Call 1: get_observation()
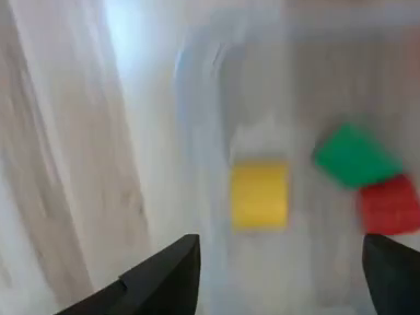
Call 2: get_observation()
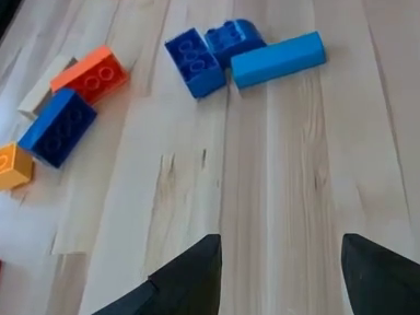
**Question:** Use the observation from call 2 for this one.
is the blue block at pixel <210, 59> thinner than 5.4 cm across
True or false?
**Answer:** true

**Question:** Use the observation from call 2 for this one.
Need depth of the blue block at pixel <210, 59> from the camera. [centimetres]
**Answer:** Roughly 30.5 cm from the viewpoint.

